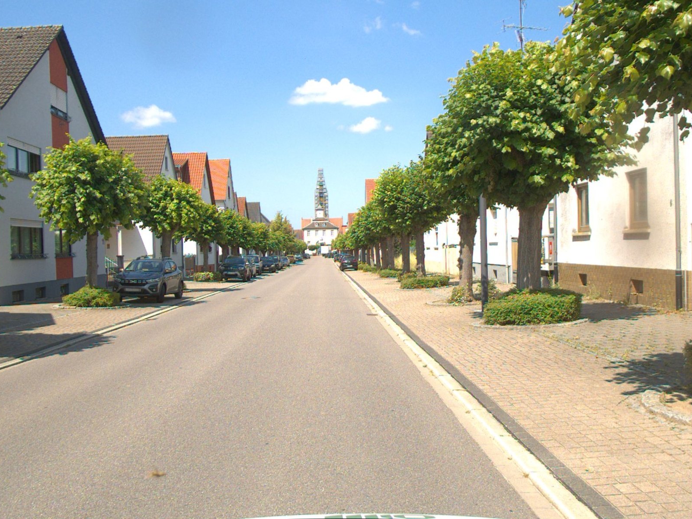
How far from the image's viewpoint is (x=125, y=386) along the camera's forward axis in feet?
27.6

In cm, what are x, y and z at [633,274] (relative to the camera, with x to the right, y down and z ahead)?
(687, 34, 1671)

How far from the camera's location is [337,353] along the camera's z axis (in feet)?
35.6

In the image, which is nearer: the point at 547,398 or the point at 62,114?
the point at 547,398

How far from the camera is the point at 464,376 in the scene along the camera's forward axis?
28.7 ft

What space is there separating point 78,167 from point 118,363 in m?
12.7

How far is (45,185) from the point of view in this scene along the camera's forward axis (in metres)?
22.1

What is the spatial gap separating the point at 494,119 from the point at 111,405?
7831mm

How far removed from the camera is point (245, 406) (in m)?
7.12

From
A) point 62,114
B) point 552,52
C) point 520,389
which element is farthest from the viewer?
point 62,114

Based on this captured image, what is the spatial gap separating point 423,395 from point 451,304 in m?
11.8

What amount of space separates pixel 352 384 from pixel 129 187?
16313 mm

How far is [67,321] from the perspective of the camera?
17505 mm

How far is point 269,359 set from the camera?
1031cm

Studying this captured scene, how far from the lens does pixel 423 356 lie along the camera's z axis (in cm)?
1073

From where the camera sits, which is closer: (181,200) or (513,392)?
(513,392)

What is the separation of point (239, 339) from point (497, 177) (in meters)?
5.91

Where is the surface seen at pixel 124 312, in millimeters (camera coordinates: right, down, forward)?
(-6378, 1471, 20121)

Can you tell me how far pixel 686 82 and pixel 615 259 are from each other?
1285cm

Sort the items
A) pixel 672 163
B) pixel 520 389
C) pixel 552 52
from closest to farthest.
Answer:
pixel 552 52 → pixel 520 389 → pixel 672 163

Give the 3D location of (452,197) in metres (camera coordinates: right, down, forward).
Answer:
(3.01, -1.67, 19.79)

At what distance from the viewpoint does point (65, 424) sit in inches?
260
